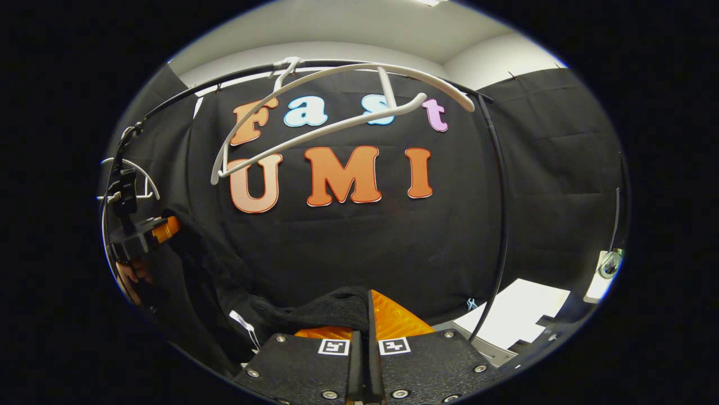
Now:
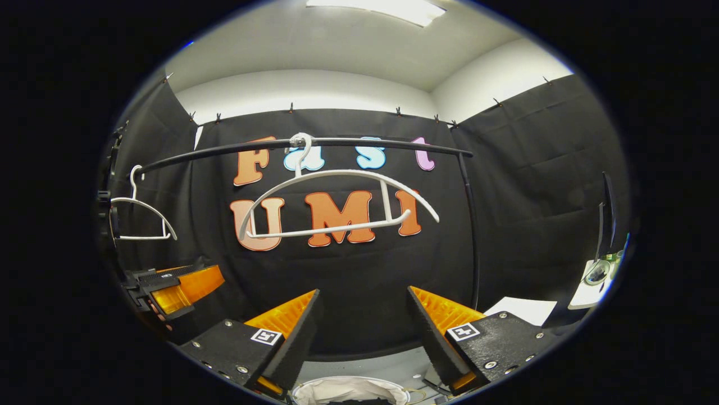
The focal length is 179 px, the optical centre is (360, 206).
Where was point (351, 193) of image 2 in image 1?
[356, 148]
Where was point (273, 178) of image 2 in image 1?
[272, 135]
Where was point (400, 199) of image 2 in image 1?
[410, 158]
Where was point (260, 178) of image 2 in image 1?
[258, 136]
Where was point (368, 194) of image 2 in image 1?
[374, 150]
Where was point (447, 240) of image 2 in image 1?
[461, 206]
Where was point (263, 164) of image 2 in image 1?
[261, 122]
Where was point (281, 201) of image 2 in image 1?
[278, 157]
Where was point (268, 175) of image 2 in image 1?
[267, 132]
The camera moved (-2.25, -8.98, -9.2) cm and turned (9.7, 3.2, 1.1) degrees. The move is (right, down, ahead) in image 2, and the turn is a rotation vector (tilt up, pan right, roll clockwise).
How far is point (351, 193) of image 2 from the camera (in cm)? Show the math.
Match in image 1: (356, 148)
Lens distortion: too large to triangulate
Depth ≈ 96.7 cm
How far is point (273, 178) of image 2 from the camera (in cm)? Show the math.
Match in image 1: (272, 135)
Lens distortion: too large to triangulate
Depth ≈ 89.7 cm
